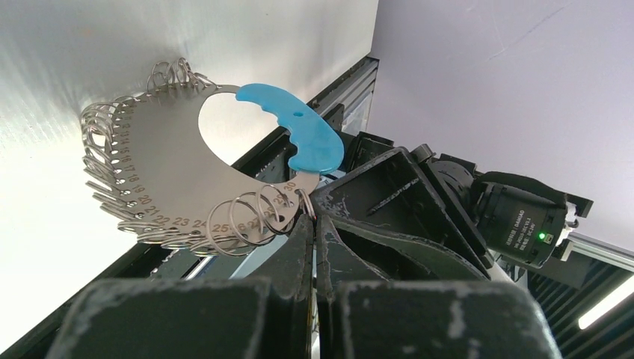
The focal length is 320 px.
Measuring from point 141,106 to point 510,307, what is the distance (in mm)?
241

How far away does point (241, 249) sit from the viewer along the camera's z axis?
0.151m

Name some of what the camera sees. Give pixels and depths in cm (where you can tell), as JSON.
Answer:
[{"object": "light blue curved band", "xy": [310, 134]}, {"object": "silvery numbered plate", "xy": [149, 165], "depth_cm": 18.8}]

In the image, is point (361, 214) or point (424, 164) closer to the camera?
point (361, 214)

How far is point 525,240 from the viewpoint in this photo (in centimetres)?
24.9

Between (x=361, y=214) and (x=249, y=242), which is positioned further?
(x=361, y=214)

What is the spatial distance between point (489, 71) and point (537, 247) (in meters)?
0.519

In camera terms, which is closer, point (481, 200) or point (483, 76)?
point (481, 200)

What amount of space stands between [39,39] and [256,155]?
0.872 feet

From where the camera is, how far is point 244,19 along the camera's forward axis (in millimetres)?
296

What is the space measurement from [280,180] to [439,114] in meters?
0.456

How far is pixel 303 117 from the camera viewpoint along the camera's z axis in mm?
199

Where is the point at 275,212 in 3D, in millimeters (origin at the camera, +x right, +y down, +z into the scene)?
(-21, 14, 155)

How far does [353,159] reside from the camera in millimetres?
493

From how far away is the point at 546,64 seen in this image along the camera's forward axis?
0.598 m

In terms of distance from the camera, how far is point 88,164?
0.200m

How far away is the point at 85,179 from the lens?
0.685 feet

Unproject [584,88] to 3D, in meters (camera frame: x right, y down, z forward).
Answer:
(0.491, -0.173, 0.592)
